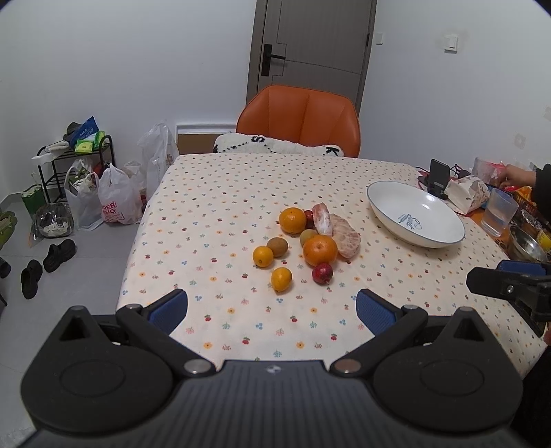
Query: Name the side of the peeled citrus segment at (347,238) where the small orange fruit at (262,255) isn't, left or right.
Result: right
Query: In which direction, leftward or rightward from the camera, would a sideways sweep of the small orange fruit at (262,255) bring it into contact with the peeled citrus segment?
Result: rightward
